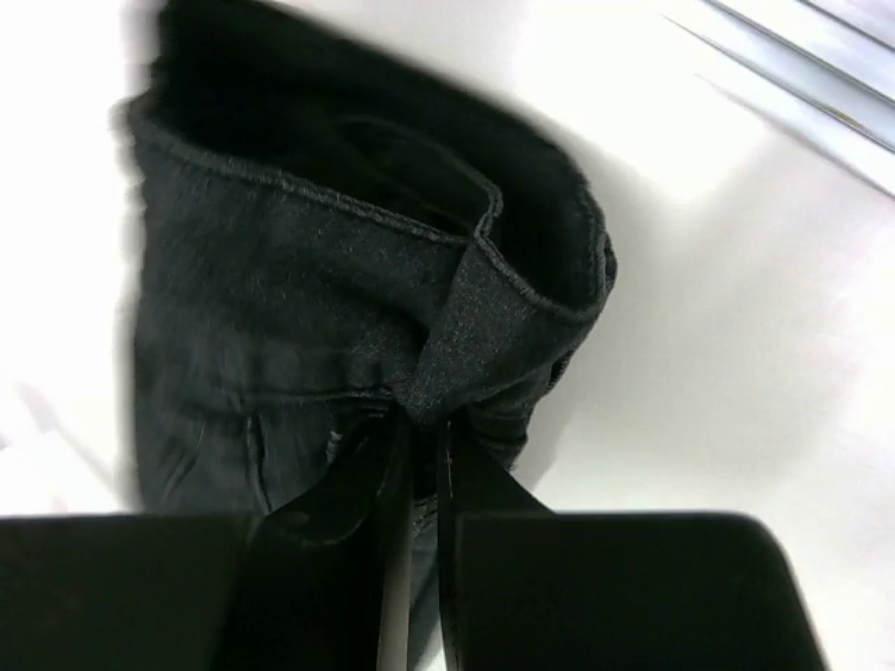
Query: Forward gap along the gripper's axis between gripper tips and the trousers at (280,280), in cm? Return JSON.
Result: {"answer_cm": 3.3}
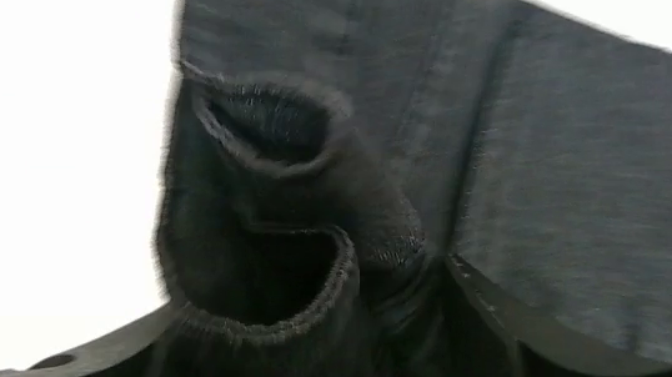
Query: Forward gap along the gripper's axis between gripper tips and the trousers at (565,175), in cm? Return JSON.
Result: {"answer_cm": 3.8}
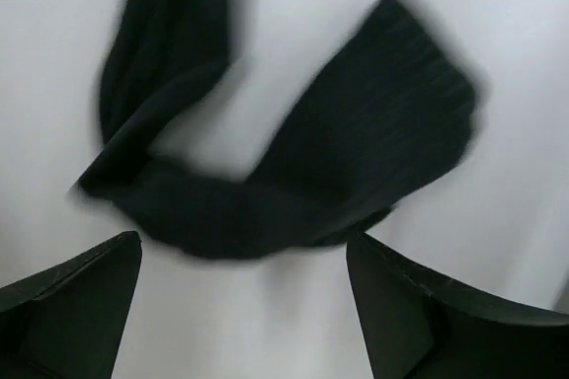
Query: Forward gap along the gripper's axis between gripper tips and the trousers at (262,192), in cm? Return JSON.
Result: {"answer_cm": 7.0}
